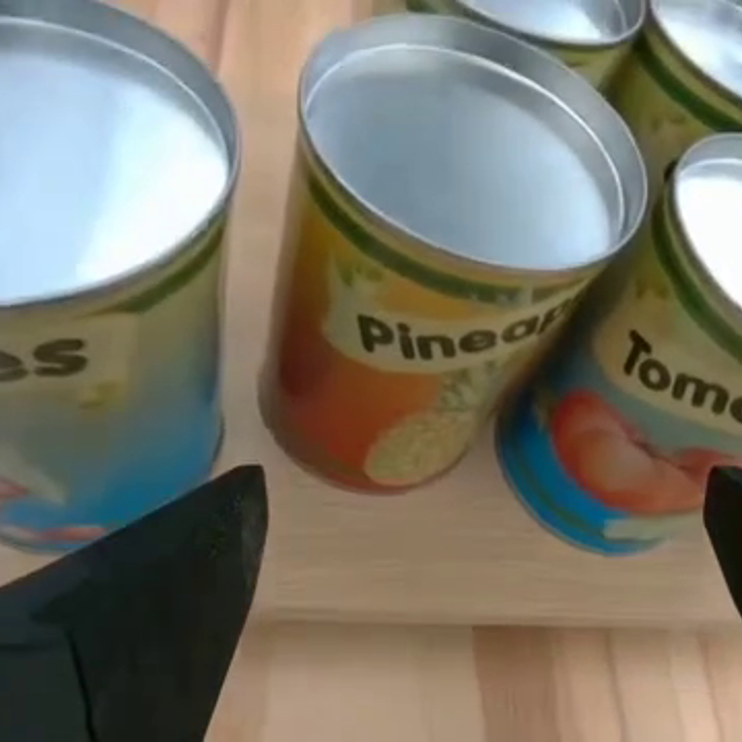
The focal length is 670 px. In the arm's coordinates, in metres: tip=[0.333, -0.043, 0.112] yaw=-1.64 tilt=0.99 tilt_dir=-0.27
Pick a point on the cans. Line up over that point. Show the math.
Cans: at (460, 268)
Spot straight below the gripper: (388, 610)
Error right in the image ≈ -0.013 m, ignoring height (the point only appears right of the landing spot because of the viewpoint)
Error up in the image ≈ 0.027 m
Image right, in the arm's axes = (cos(yaw), sin(yaw)) = (cos(-1.64), sin(-1.64)) = (-0.069, -0.998)
Image up, in the arm's axes = (-sin(yaw), cos(yaw)) = (0.998, -0.069)
Move = error right × image right + error up × image up = -0.013 × (-0.069, -0.998) + 0.027 × (0.998, -0.069) = (0.028, 0.011) m
Goal = tip + move = (0.333, -0.043) + (0.028, 0.011) = (0.361, -0.032) m
Distance to move = √(0.028² + 0.011²) = 0.030 m
Lined up before moving (within 0.02 m)? 0.030 ≥ 0.02, so no
